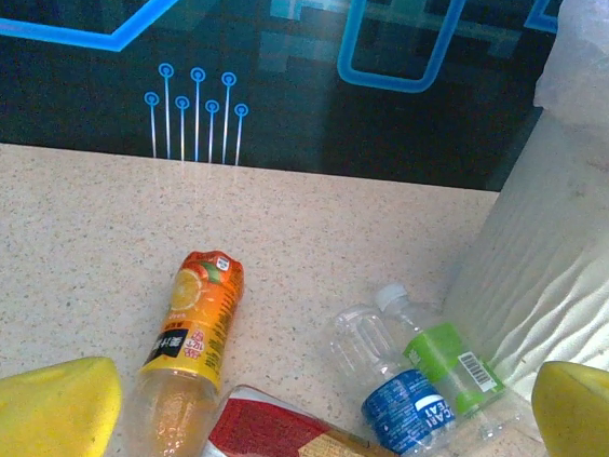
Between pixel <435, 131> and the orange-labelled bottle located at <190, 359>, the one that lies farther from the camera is pixel <435, 131>.
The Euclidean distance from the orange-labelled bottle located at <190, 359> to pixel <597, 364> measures 0.293 m.
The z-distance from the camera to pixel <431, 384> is 0.337 m.
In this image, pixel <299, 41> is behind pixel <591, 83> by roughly 0.257 m.
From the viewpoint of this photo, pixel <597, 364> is 0.288 m away.
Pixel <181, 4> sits 0.458 m from the camera.
